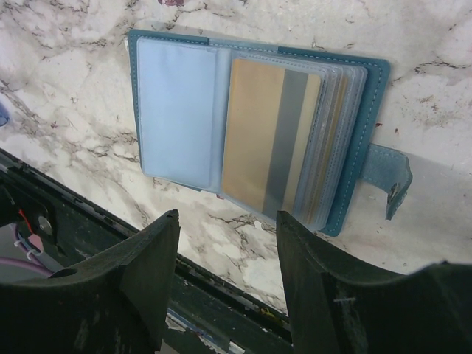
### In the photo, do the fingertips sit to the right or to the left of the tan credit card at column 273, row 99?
left

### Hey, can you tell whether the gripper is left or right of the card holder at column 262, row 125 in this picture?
left

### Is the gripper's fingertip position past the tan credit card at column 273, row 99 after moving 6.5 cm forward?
Yes

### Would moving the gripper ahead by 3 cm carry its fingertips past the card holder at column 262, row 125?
No

